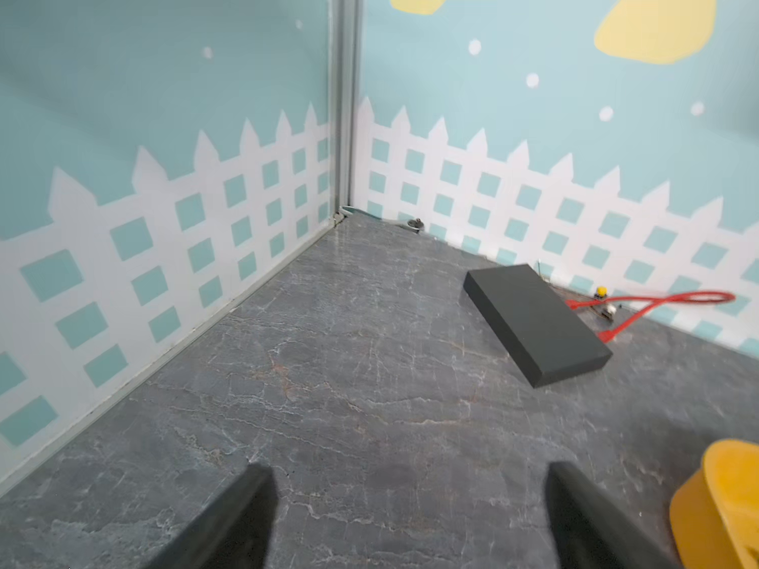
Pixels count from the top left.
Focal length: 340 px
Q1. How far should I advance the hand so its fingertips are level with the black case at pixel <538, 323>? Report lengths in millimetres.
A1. 263 millimetres along the approach axis.

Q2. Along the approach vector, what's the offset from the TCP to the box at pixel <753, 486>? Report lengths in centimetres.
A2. Roughly 11.0 centimetres.

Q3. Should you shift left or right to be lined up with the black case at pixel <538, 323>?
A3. Going by the photo, right.

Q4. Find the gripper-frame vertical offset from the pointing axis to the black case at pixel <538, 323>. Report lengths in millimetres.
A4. It's 112 millimetres down.

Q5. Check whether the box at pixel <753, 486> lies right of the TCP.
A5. yes

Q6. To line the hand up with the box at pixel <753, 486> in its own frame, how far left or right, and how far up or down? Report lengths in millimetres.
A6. It's 275 millimetres right and 159 millimetres down in the gripper's frame.

